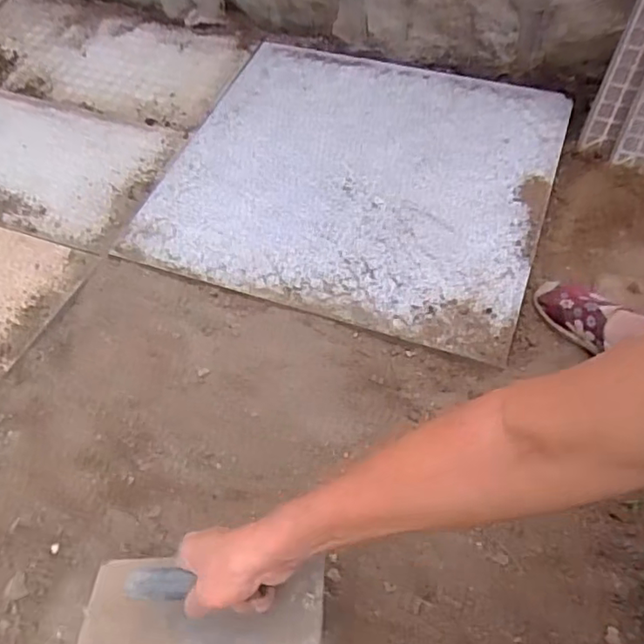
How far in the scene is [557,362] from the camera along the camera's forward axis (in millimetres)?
811

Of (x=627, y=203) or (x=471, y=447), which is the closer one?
(x=471, y=447)

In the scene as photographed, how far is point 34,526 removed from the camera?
0.65 m

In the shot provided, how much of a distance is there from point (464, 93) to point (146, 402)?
2.809 feet

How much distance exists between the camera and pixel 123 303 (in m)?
0.88

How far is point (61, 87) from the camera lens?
1213mm

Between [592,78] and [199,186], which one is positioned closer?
[199,186]

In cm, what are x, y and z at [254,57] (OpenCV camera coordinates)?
(-14.1, -54.4, 127.0)

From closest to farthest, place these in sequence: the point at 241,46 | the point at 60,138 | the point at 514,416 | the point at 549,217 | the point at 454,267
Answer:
the point at 514,416
the point at 454,267
the point at 549,217
the point at 60,138
the point at 241,46

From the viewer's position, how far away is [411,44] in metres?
1.24

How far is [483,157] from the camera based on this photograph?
105.7cm

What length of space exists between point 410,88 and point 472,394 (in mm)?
682

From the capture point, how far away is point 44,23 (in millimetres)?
1355

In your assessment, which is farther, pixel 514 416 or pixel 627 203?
pixel 627 203

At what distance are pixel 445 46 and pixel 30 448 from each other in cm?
106.5

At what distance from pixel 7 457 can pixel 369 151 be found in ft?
2.50

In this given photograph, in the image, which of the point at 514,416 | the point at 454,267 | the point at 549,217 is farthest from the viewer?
the point at 549,217

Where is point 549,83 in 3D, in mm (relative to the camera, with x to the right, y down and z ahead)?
(433, -451, 1190)

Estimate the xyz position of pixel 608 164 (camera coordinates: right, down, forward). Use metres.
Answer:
(0.497, -0.270, 1.074)

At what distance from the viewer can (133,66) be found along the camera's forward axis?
4.168 feet

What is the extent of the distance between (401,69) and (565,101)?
322 millimetres

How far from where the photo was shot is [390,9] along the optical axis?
3.931 ft

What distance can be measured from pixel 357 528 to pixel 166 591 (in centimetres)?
18.7
